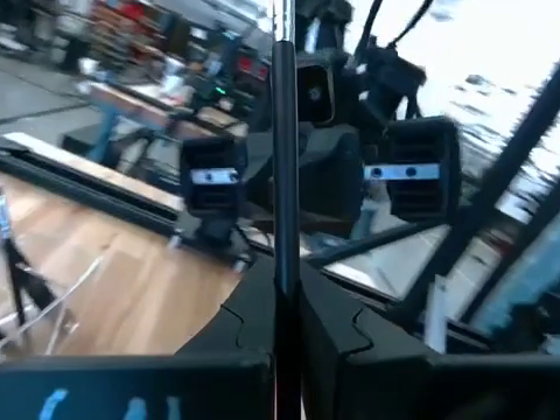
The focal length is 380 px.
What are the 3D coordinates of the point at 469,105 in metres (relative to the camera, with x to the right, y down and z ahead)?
(1.555, -0.861, 3.234)

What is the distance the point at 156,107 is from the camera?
5.044 feet

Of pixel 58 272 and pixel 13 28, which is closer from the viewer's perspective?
pixel 58 272

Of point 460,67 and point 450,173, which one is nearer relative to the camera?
point 450,173

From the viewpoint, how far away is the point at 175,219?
1.980 ft

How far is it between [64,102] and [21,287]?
407.8 cm

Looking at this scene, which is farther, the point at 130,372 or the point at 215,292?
the point at 215,292

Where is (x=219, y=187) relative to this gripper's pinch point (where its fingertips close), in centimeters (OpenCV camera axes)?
(-4.8, -3.8, 18.0)

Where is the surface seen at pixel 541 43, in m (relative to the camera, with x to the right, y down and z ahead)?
(1.925, -1.227, 2.932)

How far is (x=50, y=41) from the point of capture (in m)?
4.169

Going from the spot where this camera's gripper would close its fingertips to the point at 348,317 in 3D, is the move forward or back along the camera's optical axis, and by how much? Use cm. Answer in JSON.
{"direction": "back", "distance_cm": 3.8}

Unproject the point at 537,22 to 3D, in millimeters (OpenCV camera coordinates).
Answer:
(1880, -1375, 2916)

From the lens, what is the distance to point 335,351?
63 millimetres

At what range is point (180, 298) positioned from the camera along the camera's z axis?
45.2 centimetres

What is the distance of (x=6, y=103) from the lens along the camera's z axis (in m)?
3.022

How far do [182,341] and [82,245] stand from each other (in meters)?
0.185

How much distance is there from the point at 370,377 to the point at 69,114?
413.8 cm

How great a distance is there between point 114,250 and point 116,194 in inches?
5.75

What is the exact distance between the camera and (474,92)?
3.208 meters

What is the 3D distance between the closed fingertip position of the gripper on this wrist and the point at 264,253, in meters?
0.521

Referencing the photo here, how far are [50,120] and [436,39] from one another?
133.78 inches

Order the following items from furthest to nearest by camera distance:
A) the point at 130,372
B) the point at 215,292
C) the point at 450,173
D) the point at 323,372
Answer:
the point at 215,292
the point at 450,173
the point at 323,372
the point at 130,372

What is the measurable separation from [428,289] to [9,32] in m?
5.348

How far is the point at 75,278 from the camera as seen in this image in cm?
39.5

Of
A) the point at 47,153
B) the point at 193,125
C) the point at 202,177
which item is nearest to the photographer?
the point at 202,177

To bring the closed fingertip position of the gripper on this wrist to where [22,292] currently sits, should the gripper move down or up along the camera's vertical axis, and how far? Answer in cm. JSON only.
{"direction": "down", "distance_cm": 4.3}

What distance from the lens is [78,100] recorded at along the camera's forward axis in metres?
3.821
